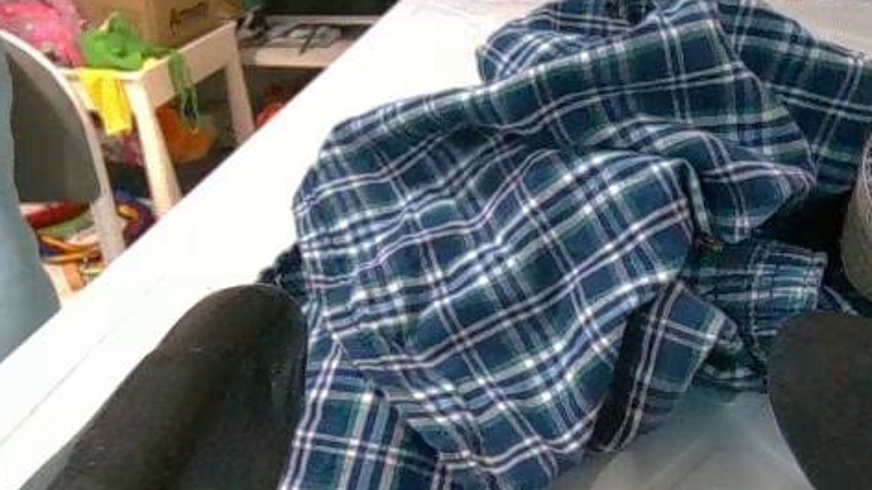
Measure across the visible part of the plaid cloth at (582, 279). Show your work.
Actual span: about 11.2 cm
Endpoints: (482, 85), (657, 422)
Apparent span = sqrt((657 - 482)^2 + (422 - 85)^2) = 380 px
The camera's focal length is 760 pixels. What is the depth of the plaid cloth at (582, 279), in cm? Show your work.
Depth = focal length * actual span / apparent span = 760 * 11.2 / 380 = 22.4 cm
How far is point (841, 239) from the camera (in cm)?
25.2
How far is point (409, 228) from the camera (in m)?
0.251
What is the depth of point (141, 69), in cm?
161.8
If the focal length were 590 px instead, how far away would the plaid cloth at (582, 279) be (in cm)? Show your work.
Depth = focal length * actual span / apparent span = 590 * 11.2 / 380 = 17.4 cm
